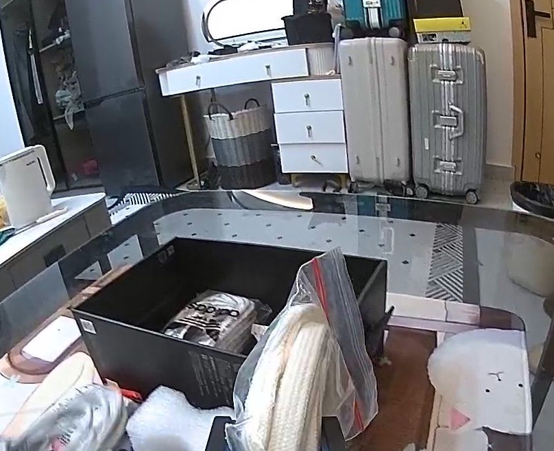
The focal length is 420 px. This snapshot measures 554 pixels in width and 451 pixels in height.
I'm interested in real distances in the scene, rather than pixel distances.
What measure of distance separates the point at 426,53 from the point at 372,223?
1446 mm

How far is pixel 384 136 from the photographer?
188.9cm

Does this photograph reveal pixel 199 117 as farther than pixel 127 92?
Yes

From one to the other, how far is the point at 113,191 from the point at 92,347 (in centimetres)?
257.8

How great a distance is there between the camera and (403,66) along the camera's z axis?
1739 millimetres

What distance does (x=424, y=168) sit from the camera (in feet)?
6.12

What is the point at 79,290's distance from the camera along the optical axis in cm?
46.0

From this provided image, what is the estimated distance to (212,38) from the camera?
2.37m

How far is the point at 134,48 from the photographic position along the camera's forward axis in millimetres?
2141

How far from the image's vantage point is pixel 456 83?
5.384 ft

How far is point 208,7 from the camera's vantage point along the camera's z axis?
2310 millimetres

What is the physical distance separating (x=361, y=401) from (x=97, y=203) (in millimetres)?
1206

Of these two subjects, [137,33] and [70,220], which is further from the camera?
[137,33]

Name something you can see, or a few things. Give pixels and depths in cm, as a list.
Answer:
- black open box (151, 359): 22.6 cm

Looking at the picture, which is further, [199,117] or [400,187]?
[199,117]

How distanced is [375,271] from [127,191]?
2.56 metres

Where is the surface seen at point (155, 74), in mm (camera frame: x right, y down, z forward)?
(-684, -911, 2293)

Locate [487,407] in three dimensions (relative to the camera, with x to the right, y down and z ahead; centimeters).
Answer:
(13.7, 11.0, 22.9)
